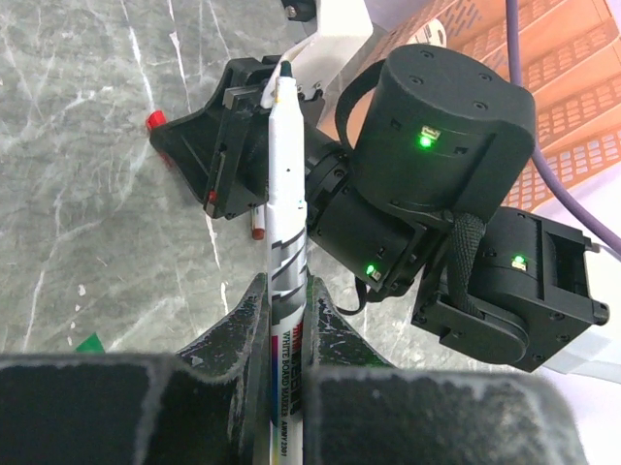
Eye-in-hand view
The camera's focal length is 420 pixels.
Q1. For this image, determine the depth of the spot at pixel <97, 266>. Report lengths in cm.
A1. 26.6 cm

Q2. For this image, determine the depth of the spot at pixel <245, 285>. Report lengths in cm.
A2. 34.2 cm

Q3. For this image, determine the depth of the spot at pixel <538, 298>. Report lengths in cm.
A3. 19.6 cm

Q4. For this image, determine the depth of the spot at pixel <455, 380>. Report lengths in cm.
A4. 3.3 cm

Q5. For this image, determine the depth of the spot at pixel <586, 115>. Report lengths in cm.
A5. 58.3 cm

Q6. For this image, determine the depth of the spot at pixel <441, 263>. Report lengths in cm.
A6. 21.0 cm

